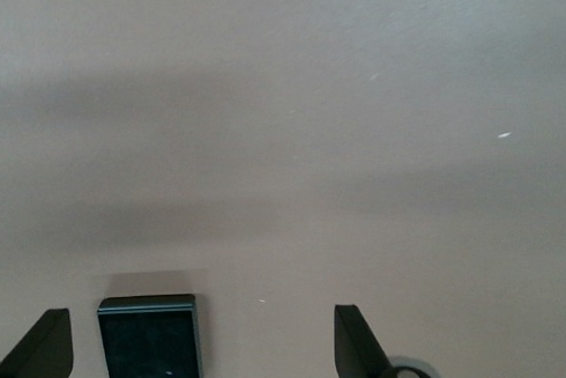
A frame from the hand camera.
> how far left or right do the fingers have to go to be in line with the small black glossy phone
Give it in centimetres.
left: 4.8
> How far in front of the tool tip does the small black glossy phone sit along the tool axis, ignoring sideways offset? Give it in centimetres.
15.1
